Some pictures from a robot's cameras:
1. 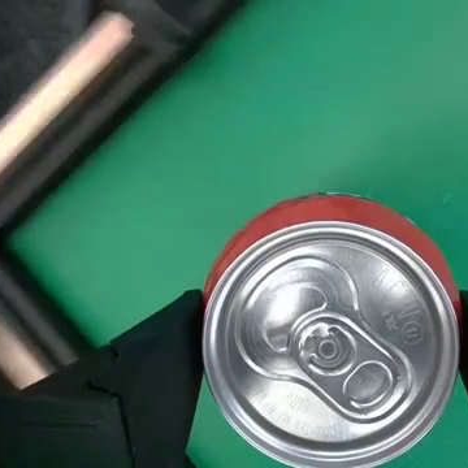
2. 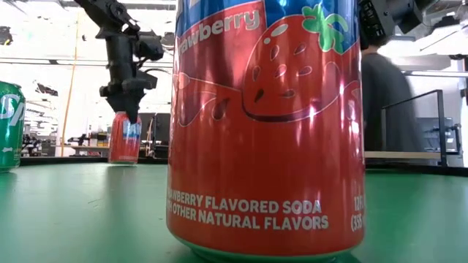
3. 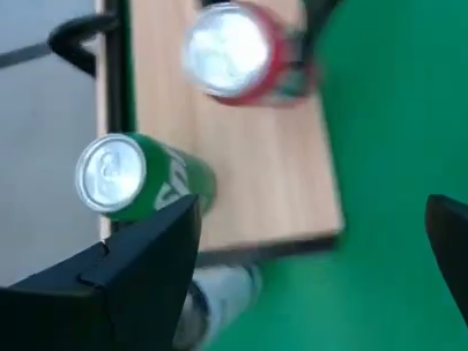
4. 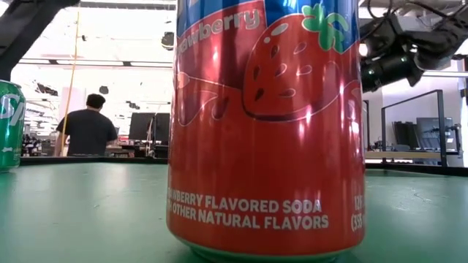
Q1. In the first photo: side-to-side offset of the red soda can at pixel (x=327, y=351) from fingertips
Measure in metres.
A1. Something like 0.003 meters left.

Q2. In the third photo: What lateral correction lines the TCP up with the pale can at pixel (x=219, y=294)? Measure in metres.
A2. Roughly 0.053 meters left for the pale can at pixel (x=219, y=294).

